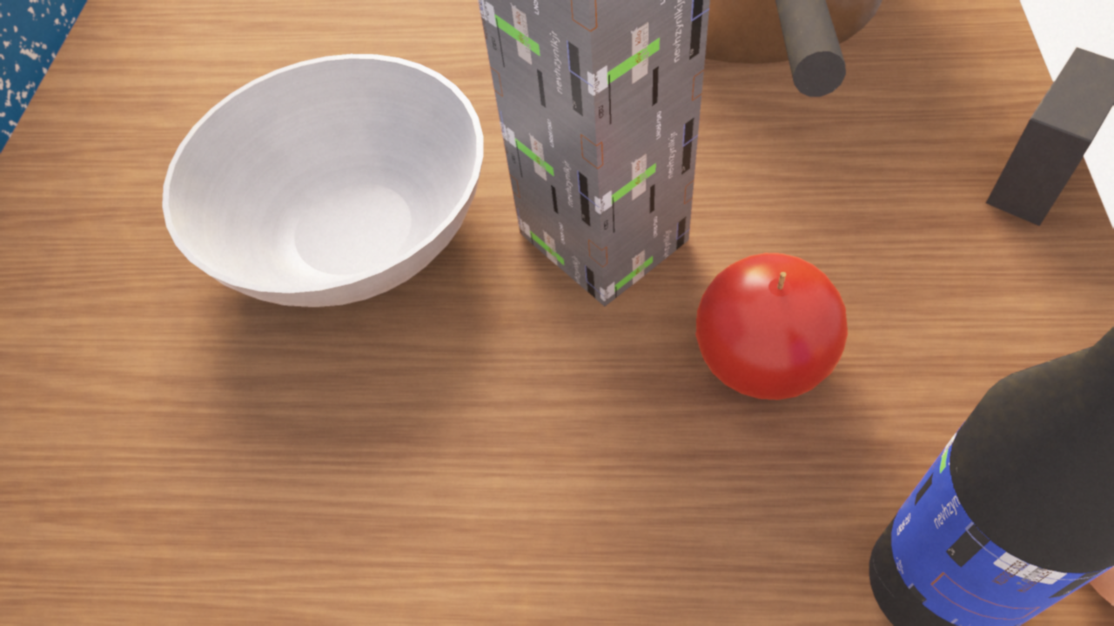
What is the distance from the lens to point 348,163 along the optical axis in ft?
1.730

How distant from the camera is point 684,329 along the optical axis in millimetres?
450

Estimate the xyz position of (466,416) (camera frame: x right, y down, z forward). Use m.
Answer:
(-0.047, 0.054, 0.431)

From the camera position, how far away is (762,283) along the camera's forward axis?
38.4 centimetres

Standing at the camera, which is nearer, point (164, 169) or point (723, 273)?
point (723, 273)

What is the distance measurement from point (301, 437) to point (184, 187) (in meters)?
0.158

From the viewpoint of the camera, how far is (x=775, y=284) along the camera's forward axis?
1.254 ft

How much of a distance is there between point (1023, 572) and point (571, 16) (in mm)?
245

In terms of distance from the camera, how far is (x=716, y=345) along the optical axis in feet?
1.280

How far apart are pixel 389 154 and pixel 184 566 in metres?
0.264

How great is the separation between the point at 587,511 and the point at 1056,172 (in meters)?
0.302

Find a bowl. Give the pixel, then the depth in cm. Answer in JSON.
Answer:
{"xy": [325, 180], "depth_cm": 52.4}

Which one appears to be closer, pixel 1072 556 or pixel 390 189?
pixel 1072 556

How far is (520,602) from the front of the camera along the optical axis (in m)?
0.377

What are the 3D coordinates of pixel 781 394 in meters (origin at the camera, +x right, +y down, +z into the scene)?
(0.105, 0.038, 0.391)

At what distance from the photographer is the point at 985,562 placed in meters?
0.274

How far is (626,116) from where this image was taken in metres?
0.360

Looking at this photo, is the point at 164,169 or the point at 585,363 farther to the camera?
the point at 164,169
